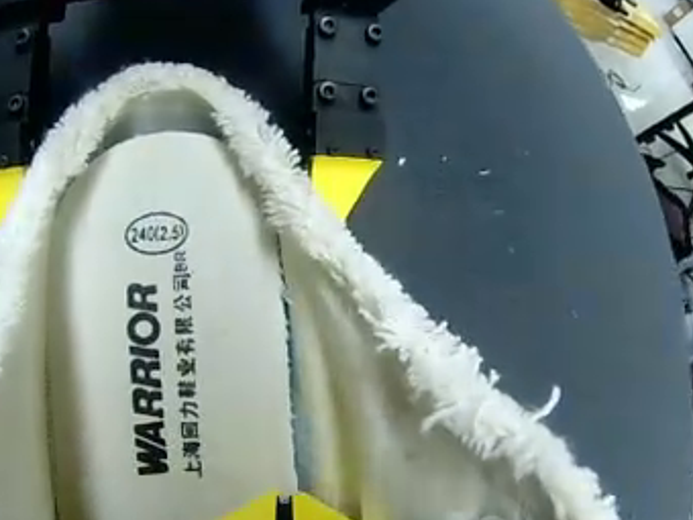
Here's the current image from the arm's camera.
camera-to-spot at column 104, row 308 distance:
9.6 centimetres.
sensor-to-spot at column 518, row 17 distance:
23.9 centimetres.
estimated depth of the spot at column 380, row 239:
15.5 centimetres.
the spot at column 341, row 41 distance from lens:
11.3 centimetres.
the spot at column 184, row 176 range from camera:
10.9 centimetres.
camera-to-spot at column 355, row 506 distance:
9.1 centimetres.
spatial distance the spot at column 104, row 308 to the spot at column 184, row 176:
4.1 centimetres.
